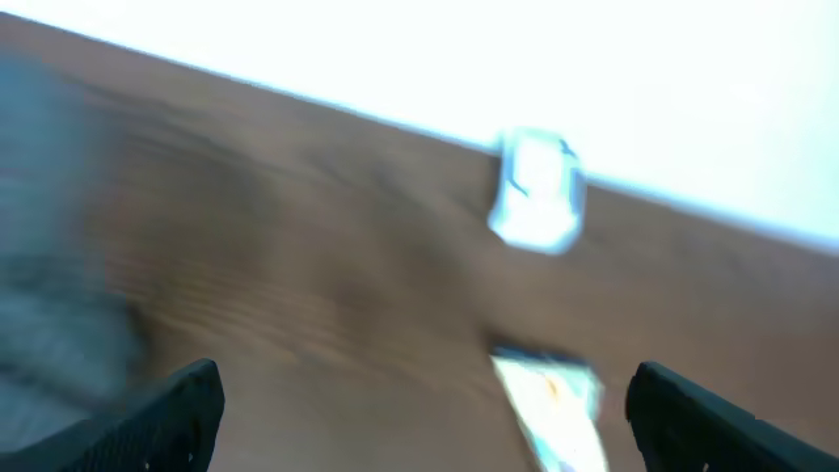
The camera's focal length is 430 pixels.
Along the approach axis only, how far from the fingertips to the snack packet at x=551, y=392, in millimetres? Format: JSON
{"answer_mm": 242}
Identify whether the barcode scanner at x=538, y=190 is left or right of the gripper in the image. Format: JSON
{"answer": "right"}
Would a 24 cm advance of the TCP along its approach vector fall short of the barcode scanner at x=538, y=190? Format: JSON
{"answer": true}
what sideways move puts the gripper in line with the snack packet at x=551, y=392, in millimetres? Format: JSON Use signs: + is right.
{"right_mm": 129}
